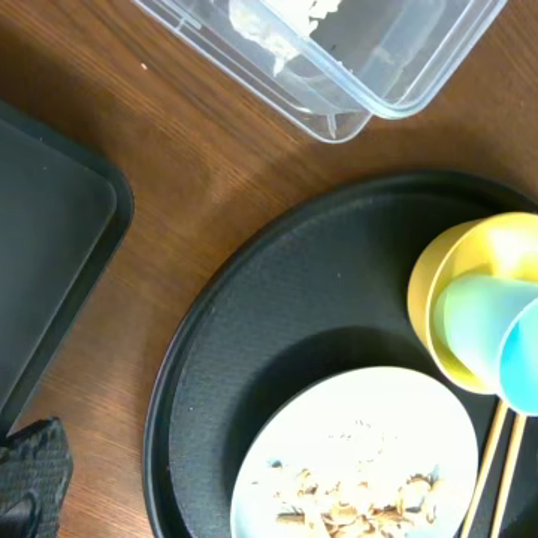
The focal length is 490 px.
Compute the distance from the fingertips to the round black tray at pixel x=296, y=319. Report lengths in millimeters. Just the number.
225
